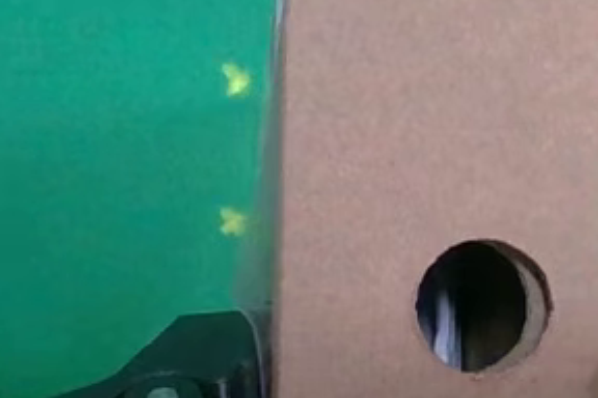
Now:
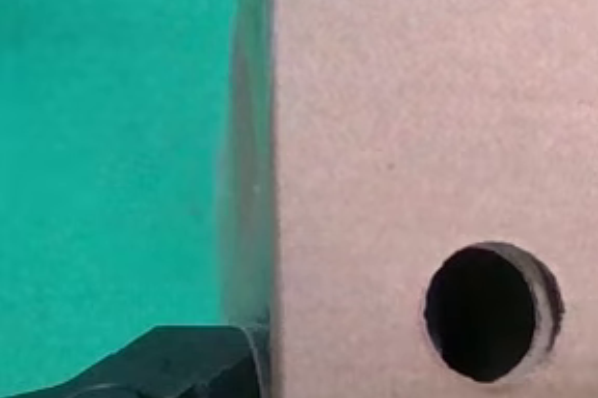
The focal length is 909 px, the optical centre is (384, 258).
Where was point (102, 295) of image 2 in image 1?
out of view
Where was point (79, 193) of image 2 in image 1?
out of view
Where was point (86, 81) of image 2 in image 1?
out of view
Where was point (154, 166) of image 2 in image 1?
out of view
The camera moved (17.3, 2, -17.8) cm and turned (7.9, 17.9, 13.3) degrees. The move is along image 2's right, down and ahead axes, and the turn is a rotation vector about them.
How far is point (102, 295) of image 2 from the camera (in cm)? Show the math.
Same point in image 1: out of view, so can't triangulate
Depth by eye ≈ 55.3 cm
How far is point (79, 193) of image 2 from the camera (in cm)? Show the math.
Same point in image 1: out of view, so can't triangulate
Depth by eye ≈ 56.6 cm
